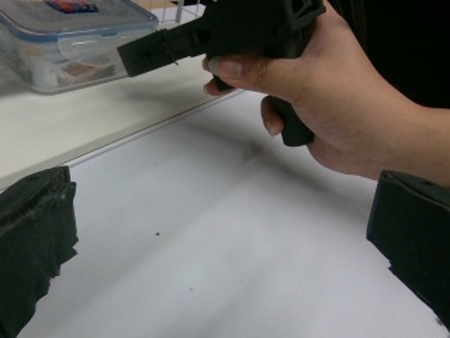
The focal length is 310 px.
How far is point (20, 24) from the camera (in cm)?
20.5
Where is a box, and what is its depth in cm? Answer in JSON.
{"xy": [56, 37], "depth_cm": 20.7}
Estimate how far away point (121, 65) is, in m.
0.270
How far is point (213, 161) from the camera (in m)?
0.249
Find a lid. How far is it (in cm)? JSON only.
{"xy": [40, 20], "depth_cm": 21.4}
